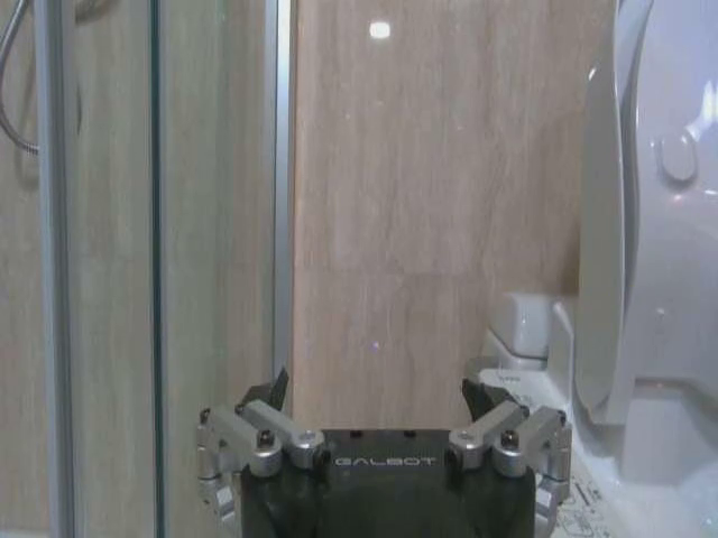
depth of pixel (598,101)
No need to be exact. 0.39 m
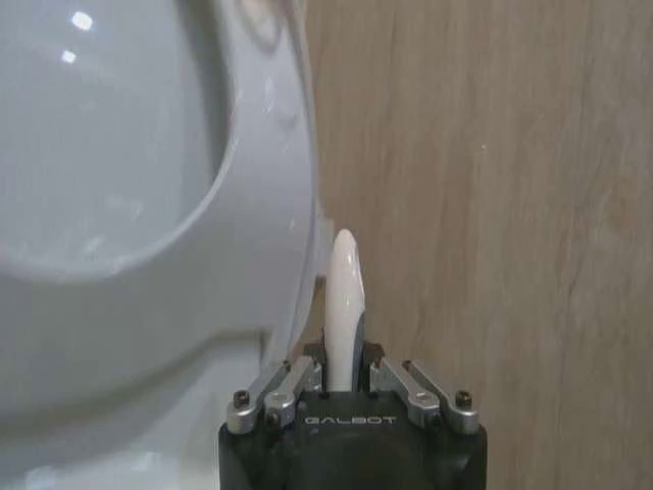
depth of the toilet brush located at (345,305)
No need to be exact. 0.19 m
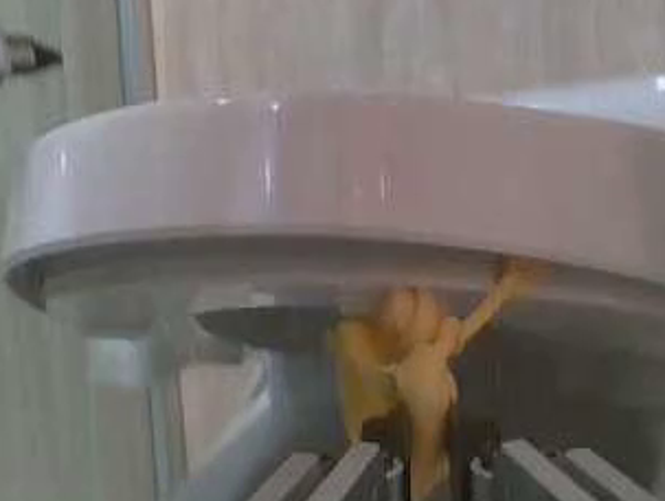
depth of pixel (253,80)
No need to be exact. 1.04 m
